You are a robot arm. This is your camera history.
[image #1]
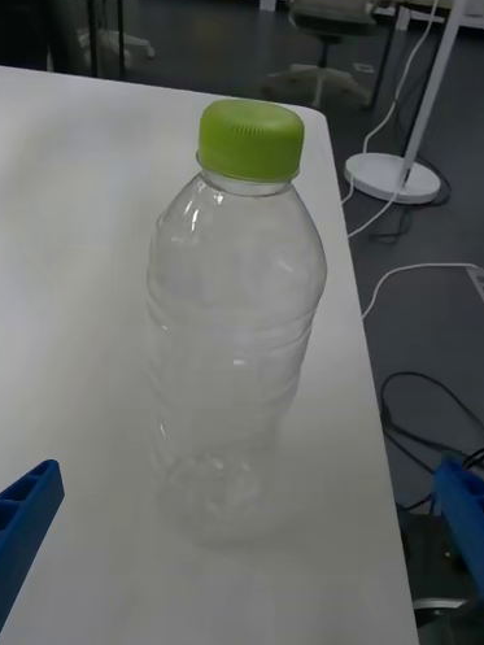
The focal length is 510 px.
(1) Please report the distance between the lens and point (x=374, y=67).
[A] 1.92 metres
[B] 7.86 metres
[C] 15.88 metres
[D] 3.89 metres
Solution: [D]
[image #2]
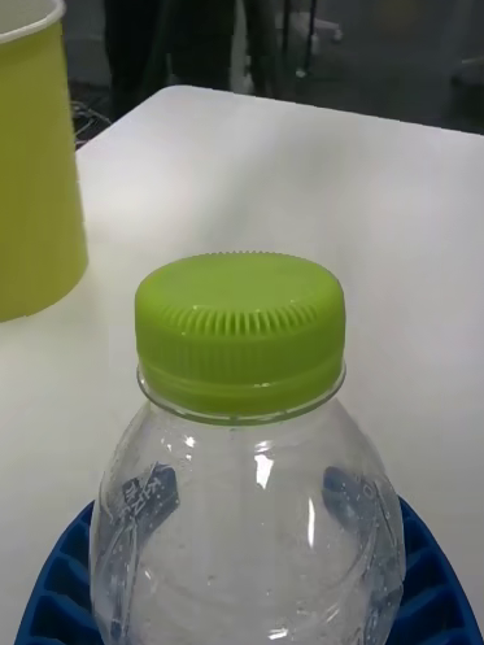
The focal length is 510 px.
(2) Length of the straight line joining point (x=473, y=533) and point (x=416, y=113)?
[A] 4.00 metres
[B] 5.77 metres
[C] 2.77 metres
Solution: [C]
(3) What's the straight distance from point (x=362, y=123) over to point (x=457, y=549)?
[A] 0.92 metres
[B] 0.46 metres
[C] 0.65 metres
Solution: [C]
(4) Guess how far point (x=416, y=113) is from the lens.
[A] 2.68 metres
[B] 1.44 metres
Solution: [A]
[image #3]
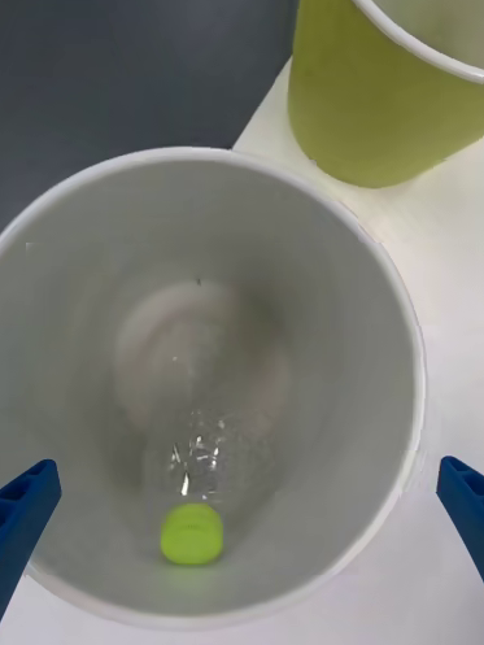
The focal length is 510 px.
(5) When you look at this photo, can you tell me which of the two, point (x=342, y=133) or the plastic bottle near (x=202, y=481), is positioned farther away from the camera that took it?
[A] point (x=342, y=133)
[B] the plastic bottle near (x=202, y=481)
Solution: [B]
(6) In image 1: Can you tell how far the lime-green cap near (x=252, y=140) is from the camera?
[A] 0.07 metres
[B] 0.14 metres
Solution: [B]
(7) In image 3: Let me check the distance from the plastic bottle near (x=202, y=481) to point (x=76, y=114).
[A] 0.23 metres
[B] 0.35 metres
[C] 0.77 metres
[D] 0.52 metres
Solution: [B]
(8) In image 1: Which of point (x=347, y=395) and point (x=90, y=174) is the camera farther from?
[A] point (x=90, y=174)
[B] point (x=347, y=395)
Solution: [A]
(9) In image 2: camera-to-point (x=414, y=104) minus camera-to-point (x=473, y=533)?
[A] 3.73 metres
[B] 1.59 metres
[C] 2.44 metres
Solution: [C]
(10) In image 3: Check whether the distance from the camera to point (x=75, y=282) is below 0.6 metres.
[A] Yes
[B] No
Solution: [A]
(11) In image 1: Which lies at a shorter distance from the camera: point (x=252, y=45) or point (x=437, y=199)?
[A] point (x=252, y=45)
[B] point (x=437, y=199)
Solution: [B]
